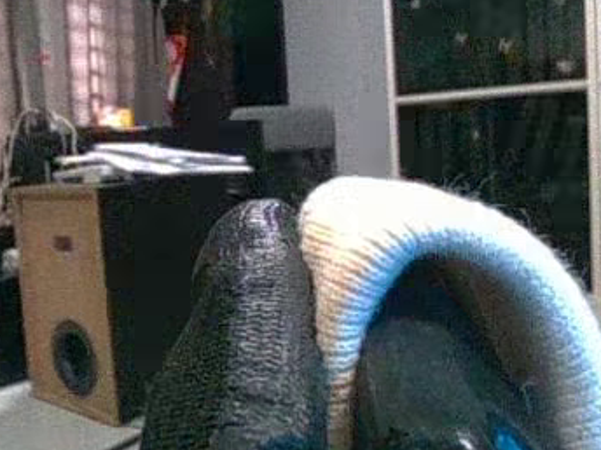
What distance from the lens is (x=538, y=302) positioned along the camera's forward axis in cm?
7.1

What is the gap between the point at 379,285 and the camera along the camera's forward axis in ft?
0.234

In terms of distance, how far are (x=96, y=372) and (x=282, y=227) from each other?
94.0 centimetres

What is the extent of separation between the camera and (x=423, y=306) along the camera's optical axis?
0.246 feet

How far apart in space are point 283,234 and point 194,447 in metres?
0.026

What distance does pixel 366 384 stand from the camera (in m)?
0.066

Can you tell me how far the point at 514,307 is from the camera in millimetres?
73

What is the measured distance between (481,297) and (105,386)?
93.9 cm

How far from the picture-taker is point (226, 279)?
0.230 ft

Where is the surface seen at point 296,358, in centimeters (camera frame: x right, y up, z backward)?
(0.0, -1.2, -6.4)

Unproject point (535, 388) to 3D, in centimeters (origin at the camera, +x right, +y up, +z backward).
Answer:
(2.3, -1.6, -7.2)

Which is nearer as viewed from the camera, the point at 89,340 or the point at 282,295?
the point at 282,295

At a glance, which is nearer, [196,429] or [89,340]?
[196,429]

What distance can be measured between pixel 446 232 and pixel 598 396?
21mm

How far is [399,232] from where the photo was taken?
7.2 centimetres

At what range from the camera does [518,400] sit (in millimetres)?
71

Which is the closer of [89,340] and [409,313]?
[409,313]

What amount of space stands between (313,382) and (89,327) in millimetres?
939

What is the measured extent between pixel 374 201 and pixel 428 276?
10 mm

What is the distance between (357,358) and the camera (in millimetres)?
70

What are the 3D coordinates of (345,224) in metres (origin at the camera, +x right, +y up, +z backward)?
(0.005, 0.000, -0.074)
